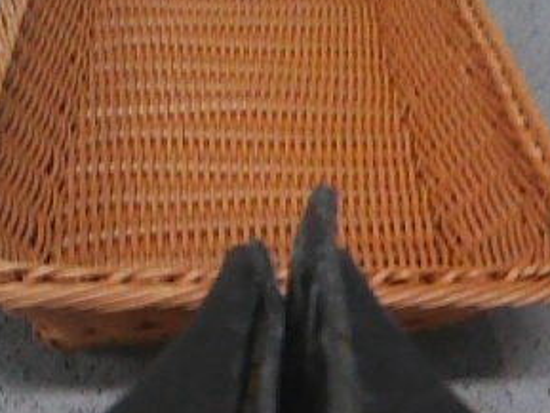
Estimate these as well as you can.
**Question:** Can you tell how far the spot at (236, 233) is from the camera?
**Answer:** 0.411 metres

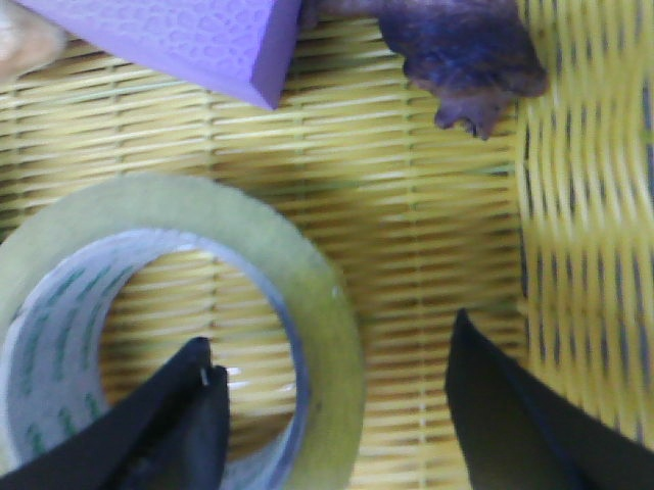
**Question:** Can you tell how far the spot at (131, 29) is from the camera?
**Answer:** 0.123 metres

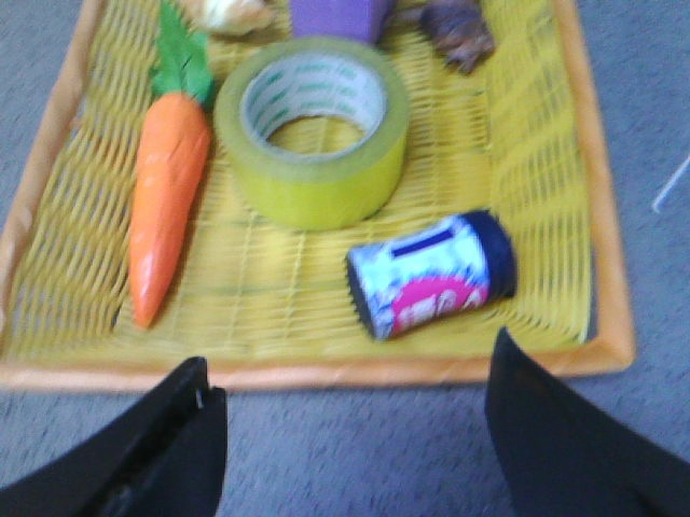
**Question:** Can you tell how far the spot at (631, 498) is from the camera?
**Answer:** 0.063 metres

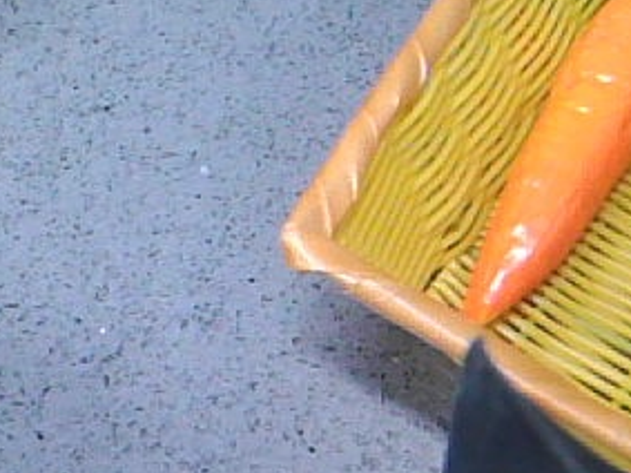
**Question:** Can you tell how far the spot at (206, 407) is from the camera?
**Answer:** 0.335 metres

